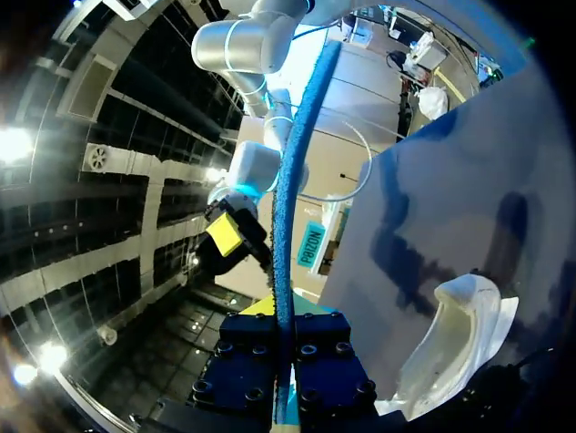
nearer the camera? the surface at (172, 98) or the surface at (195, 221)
surface at (172, 98)
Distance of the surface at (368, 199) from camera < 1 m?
yes
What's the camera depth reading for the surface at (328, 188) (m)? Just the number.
2.05
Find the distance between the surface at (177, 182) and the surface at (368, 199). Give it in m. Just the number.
5.80
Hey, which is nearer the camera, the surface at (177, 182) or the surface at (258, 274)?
surface at (258, 274)
